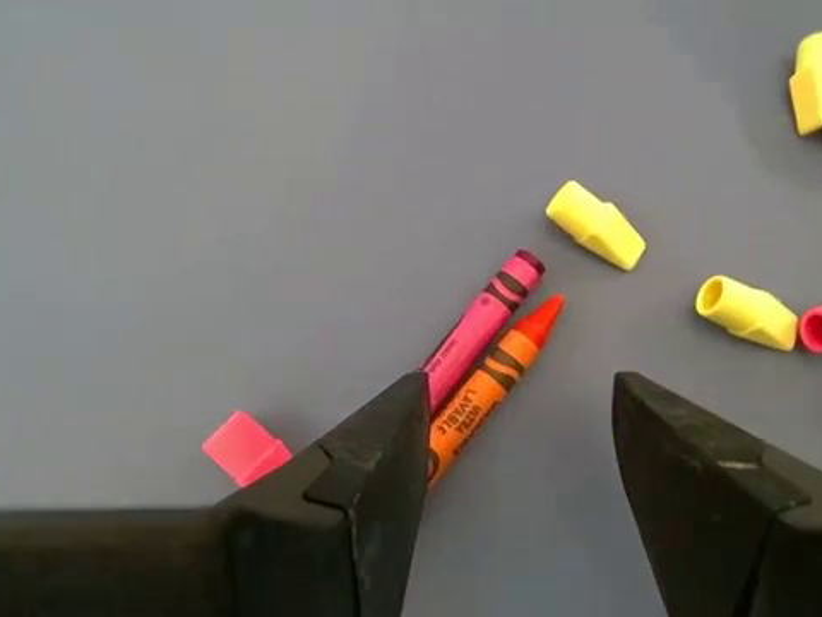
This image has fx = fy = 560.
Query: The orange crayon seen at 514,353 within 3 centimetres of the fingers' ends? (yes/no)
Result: yes
